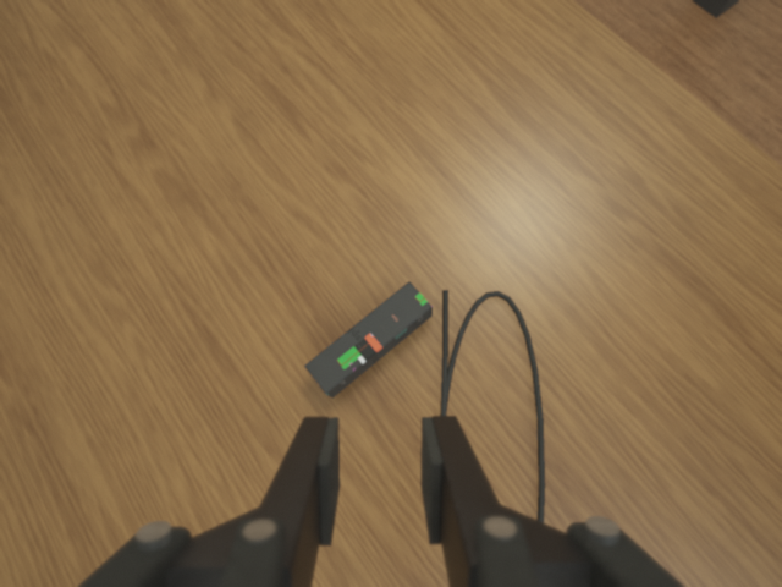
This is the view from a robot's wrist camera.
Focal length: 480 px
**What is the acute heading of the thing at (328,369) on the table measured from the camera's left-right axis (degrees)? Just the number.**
39

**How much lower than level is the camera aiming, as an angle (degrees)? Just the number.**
71

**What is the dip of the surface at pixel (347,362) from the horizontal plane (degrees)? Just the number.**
0

